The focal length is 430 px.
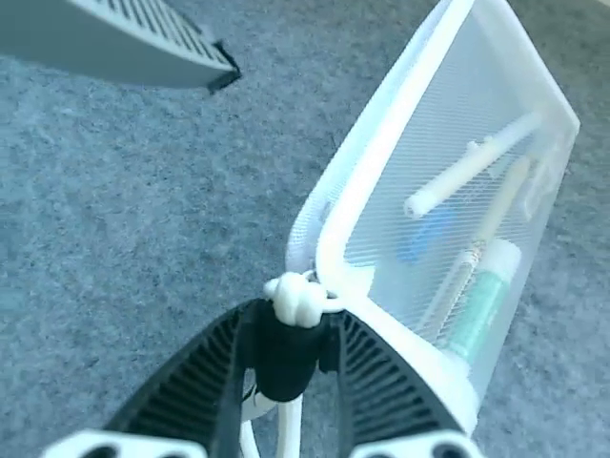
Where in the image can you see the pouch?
[378, 162]

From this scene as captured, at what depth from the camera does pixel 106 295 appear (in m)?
0.218

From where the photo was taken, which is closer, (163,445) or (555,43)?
(163,445)

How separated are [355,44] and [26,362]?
28.6cm

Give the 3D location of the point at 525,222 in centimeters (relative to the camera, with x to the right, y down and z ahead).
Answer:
(12.7, -0.4, 26.2)

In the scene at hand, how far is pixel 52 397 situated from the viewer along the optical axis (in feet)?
0.635

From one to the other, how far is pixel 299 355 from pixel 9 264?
187mm

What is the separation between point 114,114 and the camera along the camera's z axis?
27.2 cm

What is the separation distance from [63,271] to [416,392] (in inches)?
7.96

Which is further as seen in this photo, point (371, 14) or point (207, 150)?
point (371, 14)

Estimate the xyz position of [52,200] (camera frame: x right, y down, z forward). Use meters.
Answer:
(-0.147, -0.016, 0.240)

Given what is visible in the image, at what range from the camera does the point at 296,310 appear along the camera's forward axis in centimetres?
11.0

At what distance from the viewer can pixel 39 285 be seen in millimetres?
217

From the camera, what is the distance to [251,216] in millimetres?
247

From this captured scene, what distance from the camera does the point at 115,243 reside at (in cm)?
23.2

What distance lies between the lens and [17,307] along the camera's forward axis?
0.690 ft

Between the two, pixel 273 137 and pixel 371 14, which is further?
pixel 371 14

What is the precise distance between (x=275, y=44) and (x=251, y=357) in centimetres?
26.2
